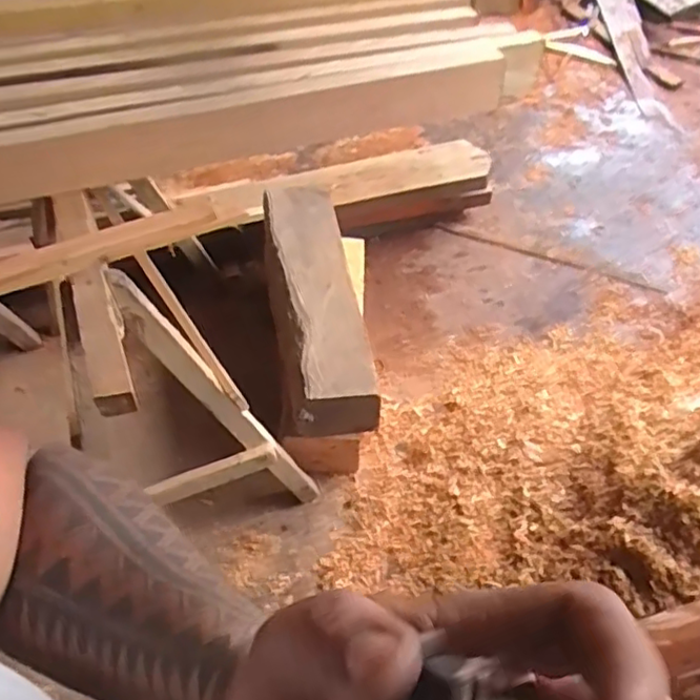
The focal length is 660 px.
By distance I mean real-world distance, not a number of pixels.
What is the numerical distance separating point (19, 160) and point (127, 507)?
87.7 cm

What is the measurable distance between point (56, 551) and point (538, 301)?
194.5cm

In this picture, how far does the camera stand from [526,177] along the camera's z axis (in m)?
2.628

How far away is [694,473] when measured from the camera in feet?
4.656

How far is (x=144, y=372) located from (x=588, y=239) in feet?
5.089

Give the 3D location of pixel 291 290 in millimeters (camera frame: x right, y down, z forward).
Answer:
(-149, -150, 1698)

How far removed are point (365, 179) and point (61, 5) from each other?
3.698 feet

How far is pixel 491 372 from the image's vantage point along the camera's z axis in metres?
1.931

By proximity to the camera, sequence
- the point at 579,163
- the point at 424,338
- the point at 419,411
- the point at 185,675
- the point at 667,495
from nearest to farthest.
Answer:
the point at 185,675 < the point at 667,495 < the point at 419,411 < the point at 424,338 < the point at 579,163

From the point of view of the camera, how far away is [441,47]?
1327 millimetres

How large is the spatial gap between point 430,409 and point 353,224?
70.0 centimetres

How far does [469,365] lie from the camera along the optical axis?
195.9cm

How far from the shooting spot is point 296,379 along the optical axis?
1501mm

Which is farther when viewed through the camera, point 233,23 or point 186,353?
point 233,23

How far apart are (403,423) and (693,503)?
0.728m

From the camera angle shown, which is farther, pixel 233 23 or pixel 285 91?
pixel 233 23

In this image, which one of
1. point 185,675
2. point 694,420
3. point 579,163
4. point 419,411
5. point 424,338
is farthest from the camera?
point 579,163

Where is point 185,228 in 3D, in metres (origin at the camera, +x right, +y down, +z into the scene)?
(-0.254, -0.186, 1.032)

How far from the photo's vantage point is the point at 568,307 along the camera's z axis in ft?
6.885

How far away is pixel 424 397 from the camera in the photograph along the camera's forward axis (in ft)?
6.169

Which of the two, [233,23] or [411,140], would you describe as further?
[411,140]

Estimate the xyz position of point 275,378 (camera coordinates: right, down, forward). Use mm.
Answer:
(-240, 95, 2137)

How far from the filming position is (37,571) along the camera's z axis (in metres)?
0.316
